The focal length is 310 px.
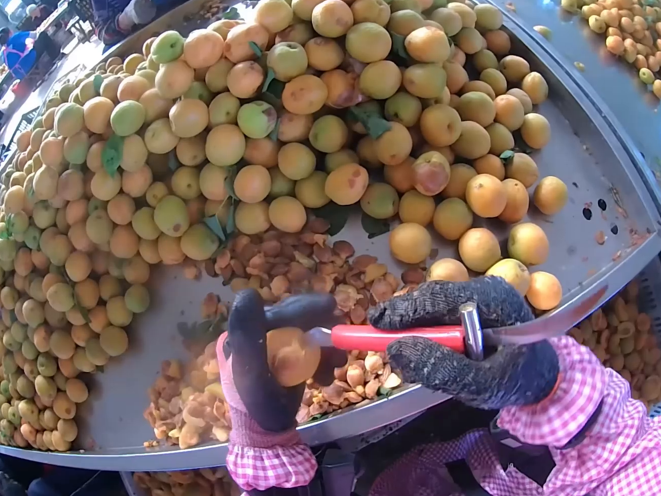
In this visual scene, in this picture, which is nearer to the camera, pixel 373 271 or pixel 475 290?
pixel 475 290

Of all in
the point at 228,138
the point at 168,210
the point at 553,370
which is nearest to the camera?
the point at 553,370

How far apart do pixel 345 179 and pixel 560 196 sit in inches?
11.09

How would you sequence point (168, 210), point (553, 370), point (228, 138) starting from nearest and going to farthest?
1. point (553, 370)
2. point (228, 138)
3. point (168, 210)

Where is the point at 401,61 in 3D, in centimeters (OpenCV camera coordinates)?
(8.4, -22.8, 32.5)

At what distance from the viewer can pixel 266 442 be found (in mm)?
213

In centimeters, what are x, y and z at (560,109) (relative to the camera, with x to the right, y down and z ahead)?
(38.6, -23.6, 38.1)

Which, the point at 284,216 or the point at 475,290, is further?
the point at 284,216

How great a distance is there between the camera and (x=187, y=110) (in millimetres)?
322

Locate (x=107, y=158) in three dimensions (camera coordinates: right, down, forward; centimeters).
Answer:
(-29.5, -11.6, 32.2)

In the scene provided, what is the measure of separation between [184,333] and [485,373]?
1.264ft

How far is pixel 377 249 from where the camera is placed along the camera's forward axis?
38.0 cm

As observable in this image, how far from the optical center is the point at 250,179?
354 mm

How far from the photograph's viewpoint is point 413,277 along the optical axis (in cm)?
35.6

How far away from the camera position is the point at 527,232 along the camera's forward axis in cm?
30.4

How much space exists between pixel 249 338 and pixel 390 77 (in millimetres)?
309

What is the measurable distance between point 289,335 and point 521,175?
33.0 cm

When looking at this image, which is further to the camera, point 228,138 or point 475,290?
point 228,138

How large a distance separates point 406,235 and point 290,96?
0.20 meters

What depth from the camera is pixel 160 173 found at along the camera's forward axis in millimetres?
384

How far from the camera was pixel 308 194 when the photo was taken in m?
0.39

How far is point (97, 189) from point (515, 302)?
0.48 metres

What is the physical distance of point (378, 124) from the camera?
1.065ft
